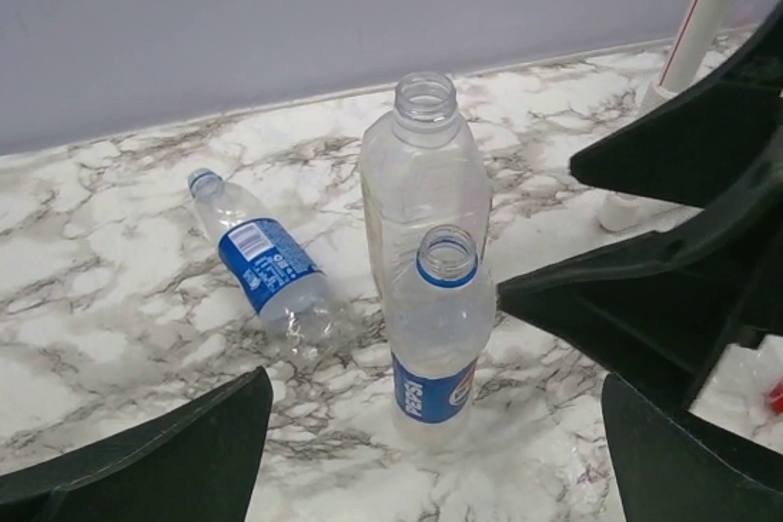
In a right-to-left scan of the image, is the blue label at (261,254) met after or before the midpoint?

After.

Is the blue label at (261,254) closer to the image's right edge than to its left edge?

No.

